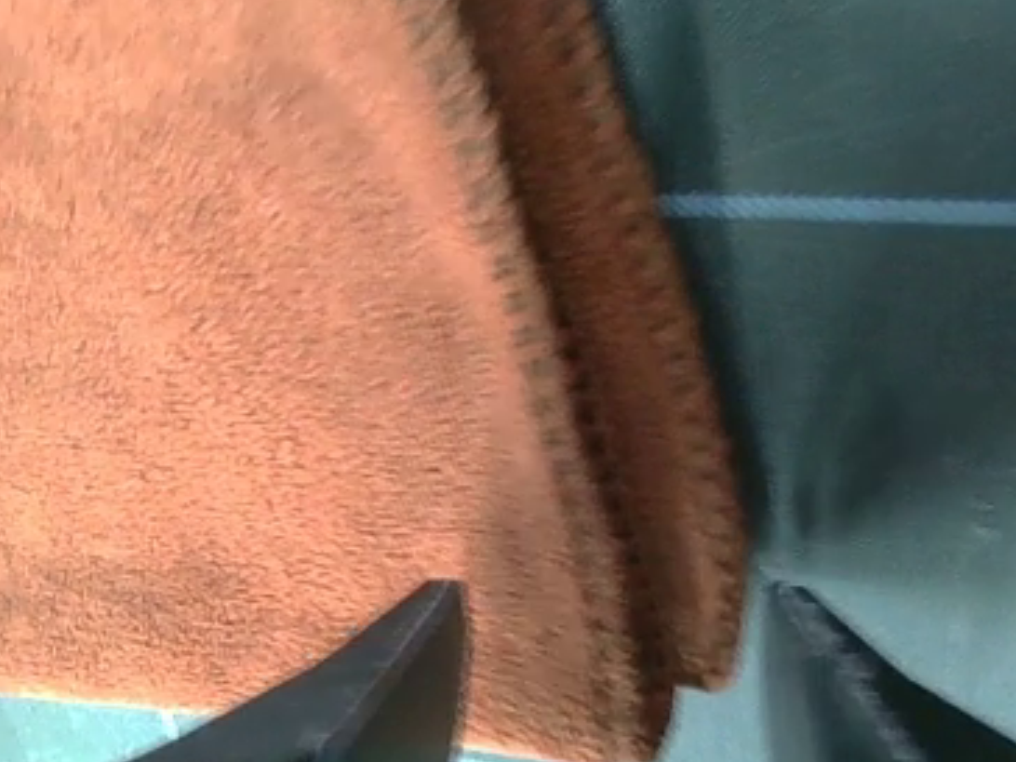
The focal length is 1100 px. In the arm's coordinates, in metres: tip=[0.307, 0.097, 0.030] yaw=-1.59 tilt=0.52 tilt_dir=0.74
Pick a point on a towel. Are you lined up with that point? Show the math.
Towel: pixel (207, 272)
Spot straight below the gripper: (615, 601)
Error right in the image ≈ -0.063 m
Error up in the image ≈ 0.039 m
Image right, in the arm's axes = (cos(yaw), sin(yaw)) = (cos(-1.59), sin(-1.59)) = (-0.019, -1.000)
Image up, in the arm's axes = (-sin(yaw), cos(yaw)) = (1.000, -0.019)
Move = error right * image right + error up * image up = -0.063 * (-0.019, -1.000) + 0.039 * (1.000, -0.019) = (0.040, 0.062) m
Target = tip + move = (0.307, 0.097) + (0.040, 0.062) = (0.347, 0.159) m
Length of the move = sqrt(0.040^2 + 0.062^2) = 0.074 m
Lined up (within 0.02 m)? 0.074 >= 0.02, so no
